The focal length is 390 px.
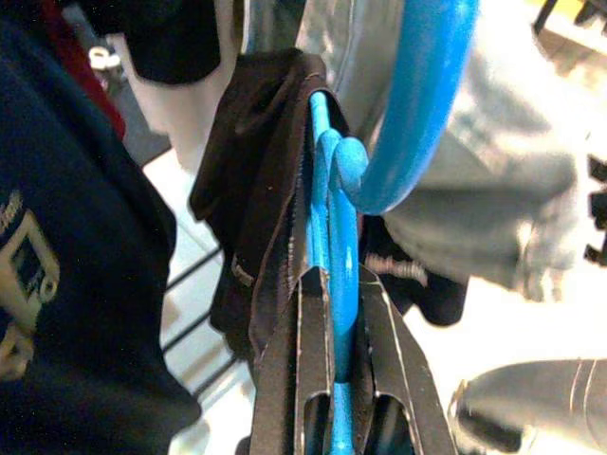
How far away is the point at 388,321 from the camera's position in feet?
0.26

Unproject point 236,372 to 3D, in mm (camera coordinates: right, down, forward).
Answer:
(-148, 330, 882)

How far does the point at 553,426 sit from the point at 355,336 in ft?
1.46

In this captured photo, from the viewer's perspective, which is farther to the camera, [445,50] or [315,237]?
[315,237]

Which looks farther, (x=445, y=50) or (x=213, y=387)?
(x=213, y=387)

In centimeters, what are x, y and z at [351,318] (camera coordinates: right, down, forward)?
(1.1, 1.9, 8.3)

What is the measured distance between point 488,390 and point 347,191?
511mm

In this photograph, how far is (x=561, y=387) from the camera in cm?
38.9

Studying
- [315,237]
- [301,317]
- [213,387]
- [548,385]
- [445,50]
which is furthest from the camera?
[213,387]

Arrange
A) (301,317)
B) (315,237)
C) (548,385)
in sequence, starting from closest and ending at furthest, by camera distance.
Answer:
(301,317), (315,237), (548,385)

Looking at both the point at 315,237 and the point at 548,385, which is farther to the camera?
the point at 548,385

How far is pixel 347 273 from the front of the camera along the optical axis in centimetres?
8.6

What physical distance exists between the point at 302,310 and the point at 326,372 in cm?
1.5

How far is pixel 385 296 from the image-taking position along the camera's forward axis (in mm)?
86

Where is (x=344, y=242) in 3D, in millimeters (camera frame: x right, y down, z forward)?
(10, 3, 90)

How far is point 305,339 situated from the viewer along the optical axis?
7.3 centimetres

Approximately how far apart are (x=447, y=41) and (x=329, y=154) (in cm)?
5.7

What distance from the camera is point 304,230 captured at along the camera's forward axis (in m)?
0.12

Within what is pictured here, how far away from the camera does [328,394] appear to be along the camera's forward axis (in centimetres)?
6.5

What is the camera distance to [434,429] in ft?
0.20

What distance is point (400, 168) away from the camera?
6.1cm
